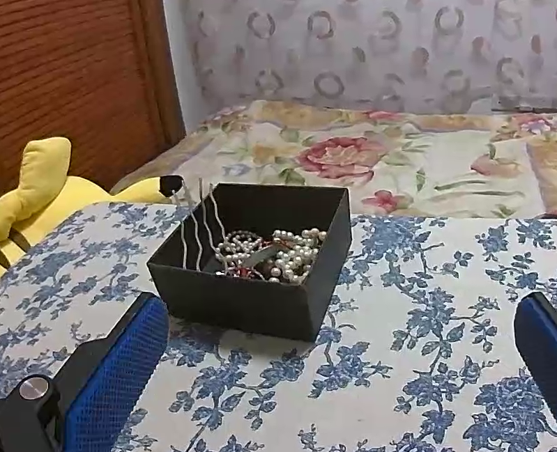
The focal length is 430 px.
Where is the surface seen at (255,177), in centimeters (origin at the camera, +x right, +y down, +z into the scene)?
(-6.4, -13.1, 118.0)

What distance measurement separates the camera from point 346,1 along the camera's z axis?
189.8 centimetres

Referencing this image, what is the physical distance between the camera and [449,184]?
1004mm

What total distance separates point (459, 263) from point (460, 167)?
32.55 inches

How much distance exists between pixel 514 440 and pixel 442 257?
18.2 cm

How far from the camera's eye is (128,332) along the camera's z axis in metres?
0.098

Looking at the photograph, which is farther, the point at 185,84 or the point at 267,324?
the point at 185,84

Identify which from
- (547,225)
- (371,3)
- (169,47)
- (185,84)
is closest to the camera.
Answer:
(547,225)

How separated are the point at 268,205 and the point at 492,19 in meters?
1.910

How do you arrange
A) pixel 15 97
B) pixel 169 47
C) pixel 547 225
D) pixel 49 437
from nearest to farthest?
pixel 49 437 < pixel 547 225 < pixel 15 97 < pixel 169 47

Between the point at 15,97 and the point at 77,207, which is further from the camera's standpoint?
the point at 15,97

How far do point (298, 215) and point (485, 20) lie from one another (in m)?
1.901

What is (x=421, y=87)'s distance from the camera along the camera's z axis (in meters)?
2.012

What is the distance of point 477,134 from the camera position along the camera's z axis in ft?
4.005

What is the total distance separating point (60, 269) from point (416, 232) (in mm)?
376

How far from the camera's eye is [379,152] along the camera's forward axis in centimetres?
122.2

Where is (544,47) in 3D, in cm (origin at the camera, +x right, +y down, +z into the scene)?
(127.6, -85.4, 165.6)

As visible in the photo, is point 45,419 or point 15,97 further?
point 15,97

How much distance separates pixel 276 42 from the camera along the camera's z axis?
2124mm

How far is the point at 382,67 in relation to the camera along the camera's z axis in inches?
79.60

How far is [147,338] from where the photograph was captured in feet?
0.345

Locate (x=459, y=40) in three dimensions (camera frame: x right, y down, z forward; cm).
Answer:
(86.6, -90.2, 181.9)

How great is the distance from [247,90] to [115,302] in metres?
2.116
